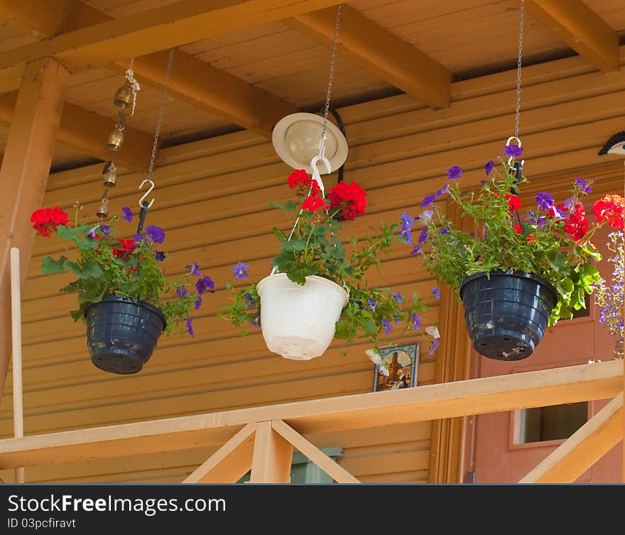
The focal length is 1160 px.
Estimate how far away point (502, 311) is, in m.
3.742
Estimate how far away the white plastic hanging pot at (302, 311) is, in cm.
387.1
